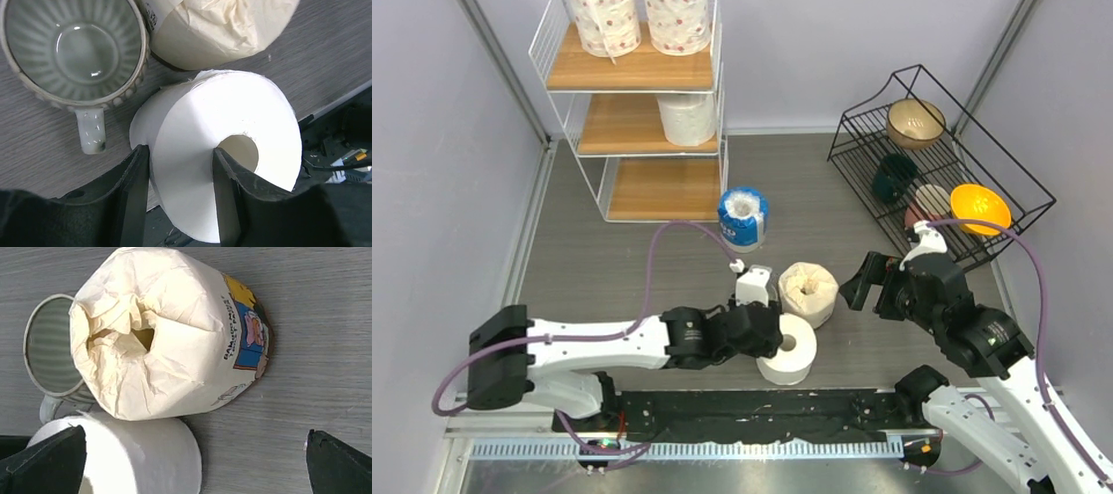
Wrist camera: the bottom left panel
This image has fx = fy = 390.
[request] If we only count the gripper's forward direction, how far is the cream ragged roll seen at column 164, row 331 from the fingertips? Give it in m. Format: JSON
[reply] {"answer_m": 0.094}
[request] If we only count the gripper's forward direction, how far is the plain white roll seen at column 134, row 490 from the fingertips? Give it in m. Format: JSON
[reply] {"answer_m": 0.032}
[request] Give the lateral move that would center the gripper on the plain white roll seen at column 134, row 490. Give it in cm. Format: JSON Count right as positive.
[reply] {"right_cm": -4.1}
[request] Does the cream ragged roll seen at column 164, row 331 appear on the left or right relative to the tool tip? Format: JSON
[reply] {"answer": "left"}
